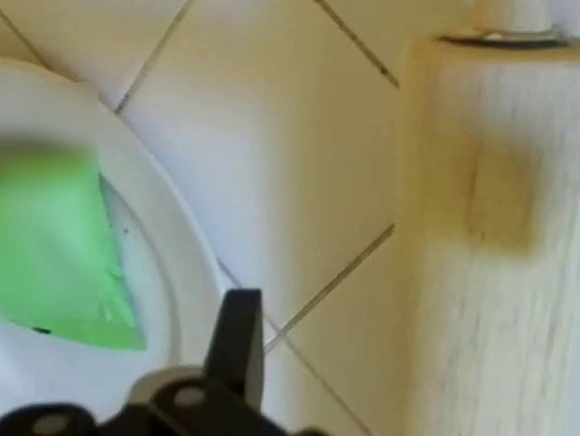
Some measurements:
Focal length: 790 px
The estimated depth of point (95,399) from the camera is 15.5 inches.
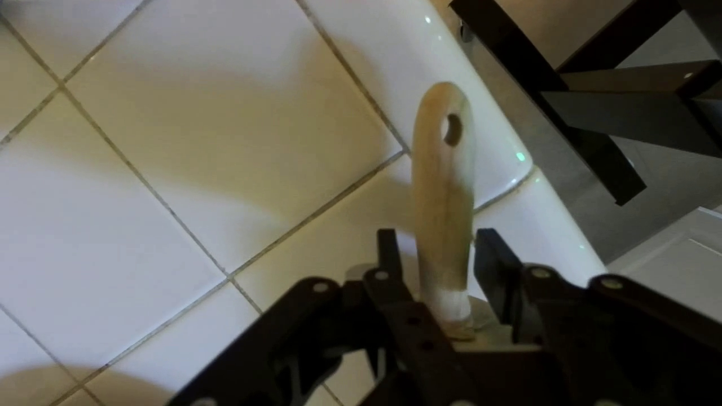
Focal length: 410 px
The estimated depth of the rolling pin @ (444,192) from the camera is 5.7 inches.
